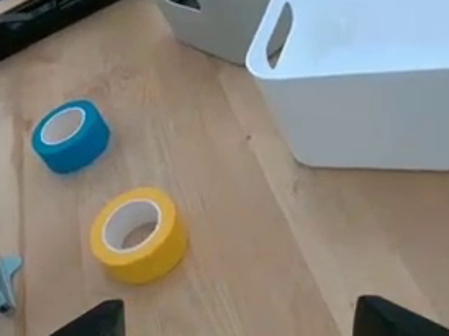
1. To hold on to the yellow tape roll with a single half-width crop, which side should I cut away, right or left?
right
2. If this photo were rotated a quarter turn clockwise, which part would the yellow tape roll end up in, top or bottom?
top
